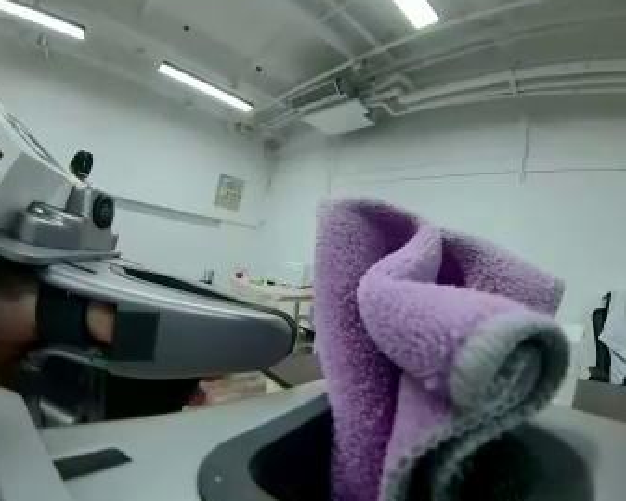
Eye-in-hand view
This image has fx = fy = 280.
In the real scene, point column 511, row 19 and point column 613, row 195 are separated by 1.85m, point to point.
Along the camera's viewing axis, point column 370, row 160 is 3.55m out.
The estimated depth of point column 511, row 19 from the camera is 1.64m.
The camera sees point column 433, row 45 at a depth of 2.33m.
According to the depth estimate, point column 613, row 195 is 1.36m from the camera.
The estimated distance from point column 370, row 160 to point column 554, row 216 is 2.37m.
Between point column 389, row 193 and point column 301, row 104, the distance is 1.58m.
